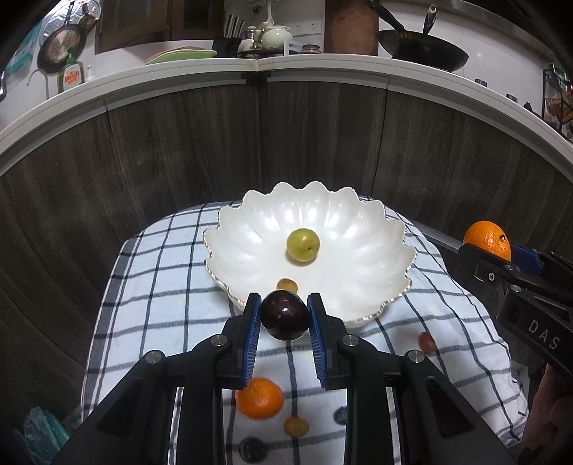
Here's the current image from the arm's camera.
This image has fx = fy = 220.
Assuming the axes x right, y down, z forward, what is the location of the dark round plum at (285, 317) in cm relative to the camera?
(0.1, 3.5, 10.1)
